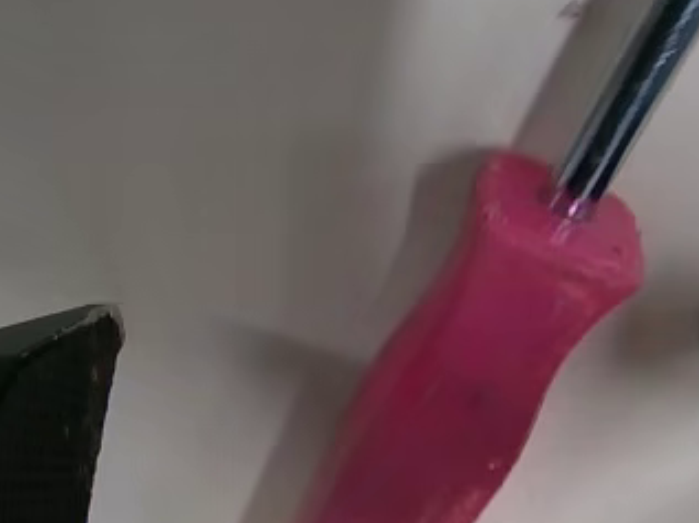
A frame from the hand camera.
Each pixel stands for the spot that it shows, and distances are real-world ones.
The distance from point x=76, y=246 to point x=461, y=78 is 5.4 cm.
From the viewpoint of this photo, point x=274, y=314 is 11.2 cm away.
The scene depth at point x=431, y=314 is 9.7 cm.
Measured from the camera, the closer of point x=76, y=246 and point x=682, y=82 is point x=682, y=82.
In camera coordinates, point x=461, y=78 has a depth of 9.0 cm.
